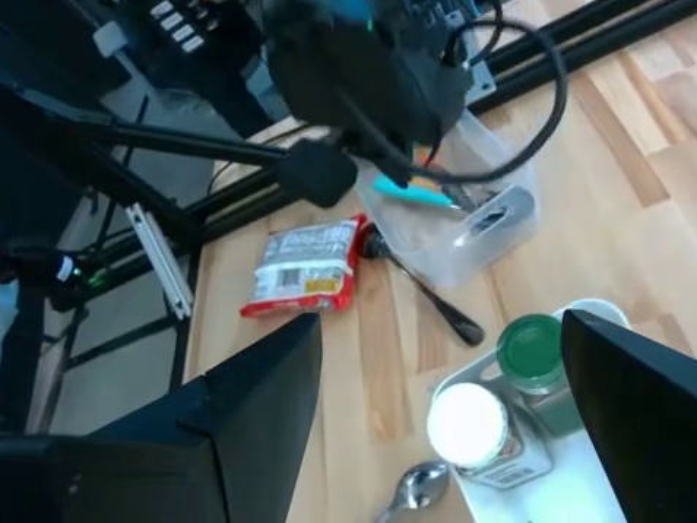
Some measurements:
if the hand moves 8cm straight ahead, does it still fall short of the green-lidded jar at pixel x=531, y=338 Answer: yes
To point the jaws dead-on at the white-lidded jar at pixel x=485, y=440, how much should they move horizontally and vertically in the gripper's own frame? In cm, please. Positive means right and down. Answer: [+3, +13]
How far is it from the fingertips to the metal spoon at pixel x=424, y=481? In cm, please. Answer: 29
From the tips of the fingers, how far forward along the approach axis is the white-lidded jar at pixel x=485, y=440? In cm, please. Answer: 11
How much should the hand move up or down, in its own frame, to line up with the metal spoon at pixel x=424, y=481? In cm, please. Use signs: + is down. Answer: +23
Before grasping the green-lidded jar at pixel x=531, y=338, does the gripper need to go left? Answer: no
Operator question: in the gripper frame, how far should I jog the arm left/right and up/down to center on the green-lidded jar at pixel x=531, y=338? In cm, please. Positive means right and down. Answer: [+6, +8]
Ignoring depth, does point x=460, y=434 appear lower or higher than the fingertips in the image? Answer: lower
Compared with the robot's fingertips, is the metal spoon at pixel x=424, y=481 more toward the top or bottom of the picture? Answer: bottom
